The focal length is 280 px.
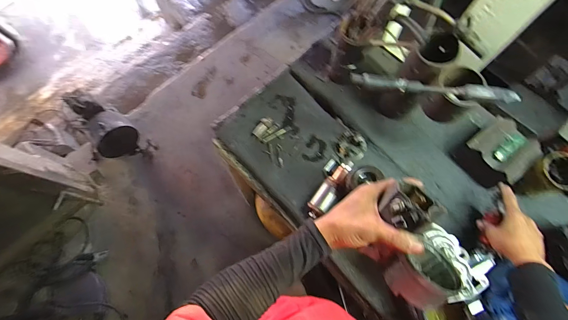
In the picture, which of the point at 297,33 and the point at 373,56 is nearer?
the point at 373,56

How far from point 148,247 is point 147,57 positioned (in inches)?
62.74

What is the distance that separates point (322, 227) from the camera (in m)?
0.392

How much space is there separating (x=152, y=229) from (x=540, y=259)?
157.9cm

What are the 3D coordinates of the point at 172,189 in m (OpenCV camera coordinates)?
(-0.646, 0.172, 1.634)

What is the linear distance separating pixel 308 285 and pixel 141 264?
0.868 metres

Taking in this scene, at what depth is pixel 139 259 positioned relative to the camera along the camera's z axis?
4.841 feet

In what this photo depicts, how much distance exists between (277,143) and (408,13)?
18.29 inches

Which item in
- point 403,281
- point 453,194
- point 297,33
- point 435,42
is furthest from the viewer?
point 297,33

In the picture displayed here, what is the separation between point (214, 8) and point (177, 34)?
0.405 m

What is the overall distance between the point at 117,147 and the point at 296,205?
1.374 metres

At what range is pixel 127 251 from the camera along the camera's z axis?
149.4 centimetres

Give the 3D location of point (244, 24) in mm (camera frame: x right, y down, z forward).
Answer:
(-292, -996, 2076)

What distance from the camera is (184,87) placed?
183.4 centimetres

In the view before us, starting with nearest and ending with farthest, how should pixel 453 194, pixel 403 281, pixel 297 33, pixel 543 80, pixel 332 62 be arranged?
pixel 403 281
pixel 453 194
pixel 332 62
pixel 543 80
pixel 297 33

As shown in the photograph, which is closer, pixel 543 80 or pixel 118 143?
pixel 543 80

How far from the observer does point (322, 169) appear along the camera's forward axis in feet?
2.416

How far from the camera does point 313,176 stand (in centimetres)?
73.4

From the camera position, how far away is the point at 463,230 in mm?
663

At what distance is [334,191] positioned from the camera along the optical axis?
0.661 m

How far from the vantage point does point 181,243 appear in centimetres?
151.1

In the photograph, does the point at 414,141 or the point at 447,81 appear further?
the point at 414,141

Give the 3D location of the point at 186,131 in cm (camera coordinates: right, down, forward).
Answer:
(-60.9, -17.5, 176.7)
